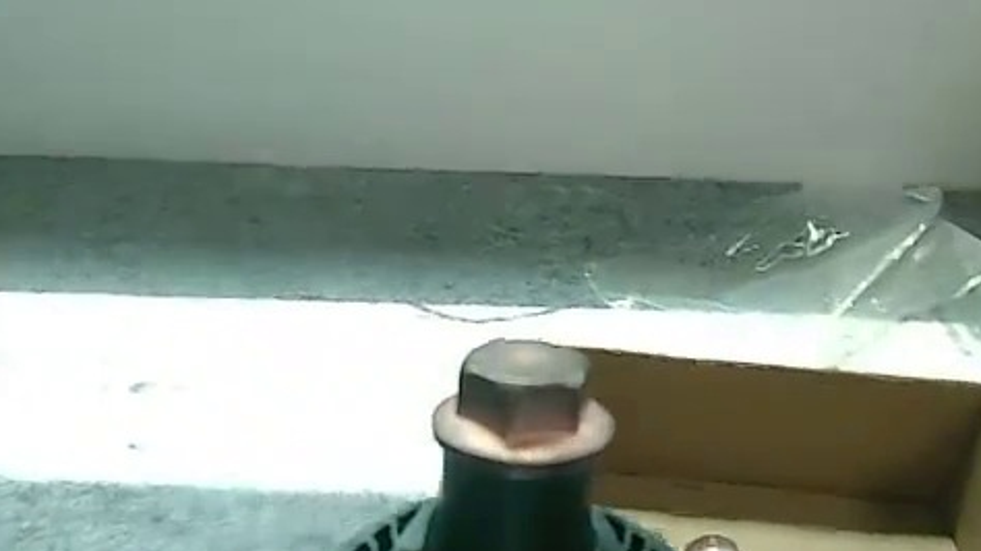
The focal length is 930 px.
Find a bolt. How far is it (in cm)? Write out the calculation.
Pixel: (522, 388)
Opposite edges: (461, 389), (584, 399)
Apparent size = √((584 - 461)² + (399 - 389)²) = 123 px
True size ≈ 1.4 cm
Depth = focal length × true size / apparent size = 930 × 1.4 / 123 = 10.6 cm
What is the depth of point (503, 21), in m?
0.424
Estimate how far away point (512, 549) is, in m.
0.103
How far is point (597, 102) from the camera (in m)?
0.448
